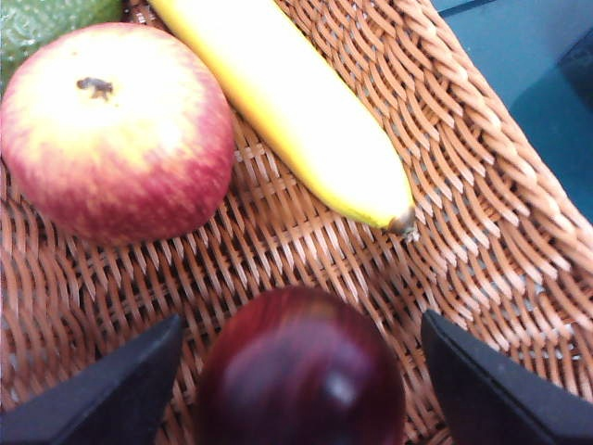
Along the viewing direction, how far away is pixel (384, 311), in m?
0.172 m
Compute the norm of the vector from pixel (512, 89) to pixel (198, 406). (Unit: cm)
21.0 cm
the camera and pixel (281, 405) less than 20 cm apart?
yep
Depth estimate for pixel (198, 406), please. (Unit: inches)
4.4 in
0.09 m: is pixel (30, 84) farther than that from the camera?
yep
